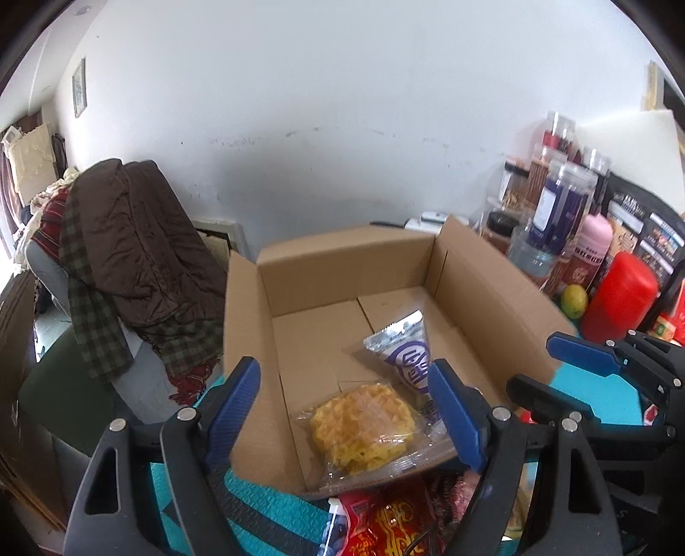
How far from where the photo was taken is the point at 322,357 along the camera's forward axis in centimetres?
28.8

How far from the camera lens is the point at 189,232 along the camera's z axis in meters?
0.65

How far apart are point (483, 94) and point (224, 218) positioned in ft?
2.56

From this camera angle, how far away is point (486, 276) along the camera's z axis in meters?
0.25

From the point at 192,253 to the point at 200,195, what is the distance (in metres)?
0.23

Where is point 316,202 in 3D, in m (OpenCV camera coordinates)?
(-0.061, -0.213, 0.612)

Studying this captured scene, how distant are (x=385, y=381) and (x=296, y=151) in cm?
52.7

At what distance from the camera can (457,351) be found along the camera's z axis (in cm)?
28.8

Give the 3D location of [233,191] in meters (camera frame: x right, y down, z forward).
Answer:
(-0.314, -0.288, 0.686)

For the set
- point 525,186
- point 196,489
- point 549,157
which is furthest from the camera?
point 525,186

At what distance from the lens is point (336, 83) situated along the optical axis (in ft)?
1.34

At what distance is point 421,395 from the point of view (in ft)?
0.72

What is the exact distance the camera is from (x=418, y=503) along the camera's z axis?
15.0cm

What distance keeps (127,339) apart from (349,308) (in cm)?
56.5

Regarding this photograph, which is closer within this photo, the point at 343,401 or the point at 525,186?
the point at 343,401

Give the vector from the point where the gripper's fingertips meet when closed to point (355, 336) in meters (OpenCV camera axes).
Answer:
(0.018, 0.021, 0.179)

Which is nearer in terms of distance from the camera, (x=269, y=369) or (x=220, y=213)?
(x=269, y=369)

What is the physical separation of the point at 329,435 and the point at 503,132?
532mm

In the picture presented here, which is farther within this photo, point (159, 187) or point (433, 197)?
point (159, 187)

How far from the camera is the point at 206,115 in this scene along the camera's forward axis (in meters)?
0.55

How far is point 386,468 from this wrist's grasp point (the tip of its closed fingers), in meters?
0.10

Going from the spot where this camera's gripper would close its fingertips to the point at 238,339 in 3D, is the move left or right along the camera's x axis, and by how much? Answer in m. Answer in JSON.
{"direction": "left", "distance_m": 0.074}

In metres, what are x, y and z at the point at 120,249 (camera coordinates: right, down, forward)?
(-0.515, -0.095, 0.447)

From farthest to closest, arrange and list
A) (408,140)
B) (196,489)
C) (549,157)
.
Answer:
1. (408,140)
2. (549,157)
3. (196,489)

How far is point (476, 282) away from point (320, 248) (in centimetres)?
18.3

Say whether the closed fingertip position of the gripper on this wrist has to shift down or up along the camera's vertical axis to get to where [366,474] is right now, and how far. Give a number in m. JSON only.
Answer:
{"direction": "down", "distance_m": 0.096}

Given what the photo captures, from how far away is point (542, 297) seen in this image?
7.39 inches
